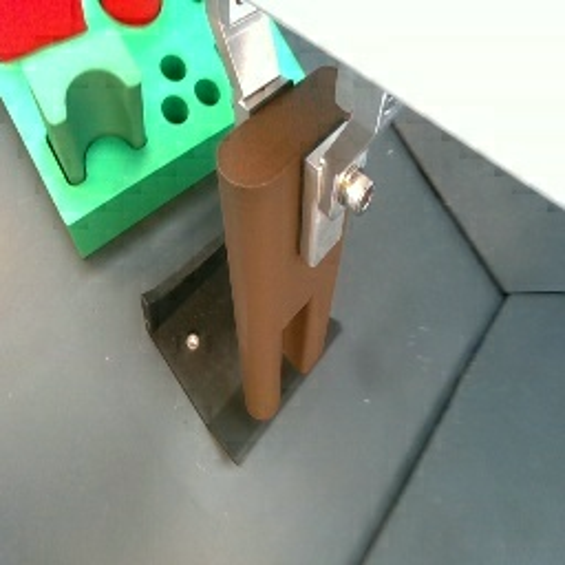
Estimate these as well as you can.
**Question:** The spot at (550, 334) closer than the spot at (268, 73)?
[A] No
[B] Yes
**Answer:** [A] No

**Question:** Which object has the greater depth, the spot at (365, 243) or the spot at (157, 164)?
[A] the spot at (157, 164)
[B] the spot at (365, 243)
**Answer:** [B] the spot at (365, 243)

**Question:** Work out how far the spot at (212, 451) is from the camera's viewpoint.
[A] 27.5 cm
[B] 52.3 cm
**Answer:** [A] 27.5 cm

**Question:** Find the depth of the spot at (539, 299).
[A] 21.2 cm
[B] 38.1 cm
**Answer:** [B] 38.1 cm

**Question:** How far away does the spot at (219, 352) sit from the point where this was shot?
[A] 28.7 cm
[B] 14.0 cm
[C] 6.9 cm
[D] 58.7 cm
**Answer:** [A] 28.7 cm

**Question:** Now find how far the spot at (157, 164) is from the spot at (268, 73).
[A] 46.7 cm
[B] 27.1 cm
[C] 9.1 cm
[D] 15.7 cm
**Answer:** [D] 15.7 cm

